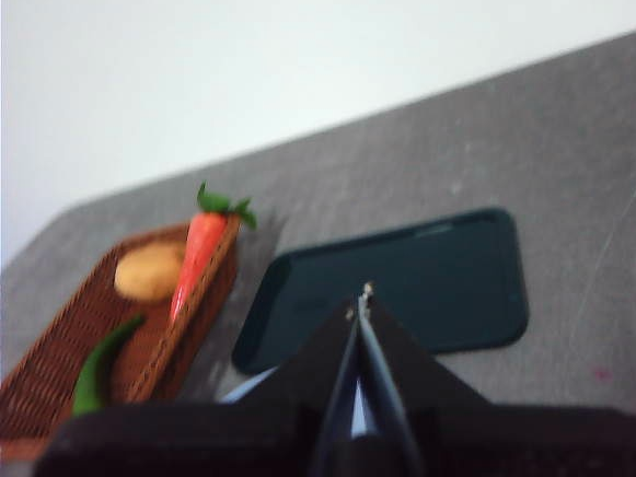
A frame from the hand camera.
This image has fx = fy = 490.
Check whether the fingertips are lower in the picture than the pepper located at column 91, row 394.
no
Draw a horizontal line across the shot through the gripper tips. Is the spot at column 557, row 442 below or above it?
below
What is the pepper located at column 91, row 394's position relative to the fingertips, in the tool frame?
left 24.8 cm; down 25.0 cm; forward 26.3 cm
